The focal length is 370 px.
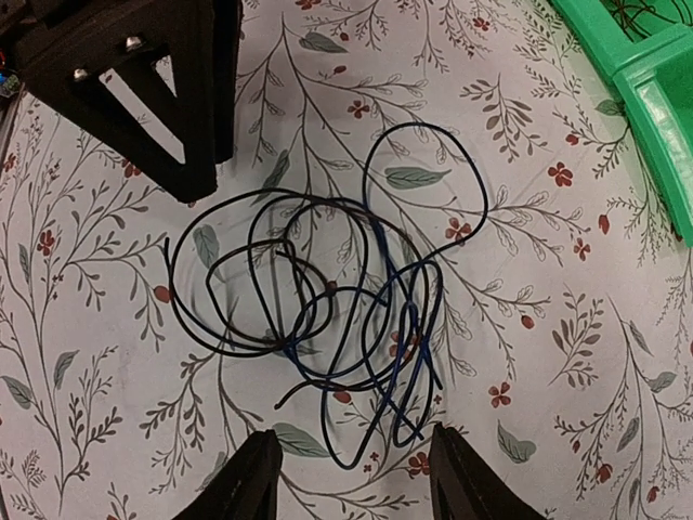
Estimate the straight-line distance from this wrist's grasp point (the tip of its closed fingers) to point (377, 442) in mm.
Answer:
68

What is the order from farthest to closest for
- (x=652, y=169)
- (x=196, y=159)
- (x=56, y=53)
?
(x=652, y=169)
(x=196, y=159)
(x=56, y=53)

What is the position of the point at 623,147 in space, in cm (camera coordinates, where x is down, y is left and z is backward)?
(-7.5, -18.9, -19.6)

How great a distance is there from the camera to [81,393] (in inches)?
6.03

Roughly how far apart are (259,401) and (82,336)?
10.5cm

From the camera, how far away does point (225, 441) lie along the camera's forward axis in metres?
0.15

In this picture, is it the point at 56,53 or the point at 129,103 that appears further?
the point at 129,103

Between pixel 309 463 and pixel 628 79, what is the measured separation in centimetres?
28.6

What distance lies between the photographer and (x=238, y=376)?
6.28 inches

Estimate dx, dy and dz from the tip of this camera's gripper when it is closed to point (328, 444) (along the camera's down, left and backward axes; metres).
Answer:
(0.032, 0.010, -0.058)

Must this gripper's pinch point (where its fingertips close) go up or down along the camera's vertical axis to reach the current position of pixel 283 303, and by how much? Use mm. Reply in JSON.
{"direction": "up", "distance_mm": 31}

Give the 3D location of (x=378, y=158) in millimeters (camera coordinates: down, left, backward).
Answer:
(-51, -16, -188)

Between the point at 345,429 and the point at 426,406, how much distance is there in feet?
0.12

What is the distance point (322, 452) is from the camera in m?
0.15

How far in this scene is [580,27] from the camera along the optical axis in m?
0.19

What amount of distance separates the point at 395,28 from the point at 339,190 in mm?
129

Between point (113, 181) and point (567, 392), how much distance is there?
0.28 metres

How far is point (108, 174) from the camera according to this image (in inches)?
7.27

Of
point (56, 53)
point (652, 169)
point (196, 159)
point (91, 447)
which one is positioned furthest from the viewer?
point (652, 169)

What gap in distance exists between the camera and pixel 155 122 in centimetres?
19.3

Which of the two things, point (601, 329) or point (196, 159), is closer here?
point (196, 159)

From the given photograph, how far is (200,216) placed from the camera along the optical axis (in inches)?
7.03

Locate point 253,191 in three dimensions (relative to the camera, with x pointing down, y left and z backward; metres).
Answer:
(-0.034, 0.048, -0.182)

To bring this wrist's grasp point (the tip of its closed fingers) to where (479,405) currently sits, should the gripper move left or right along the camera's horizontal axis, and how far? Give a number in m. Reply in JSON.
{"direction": "right", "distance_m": 0.061}

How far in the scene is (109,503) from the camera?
0.454 feet
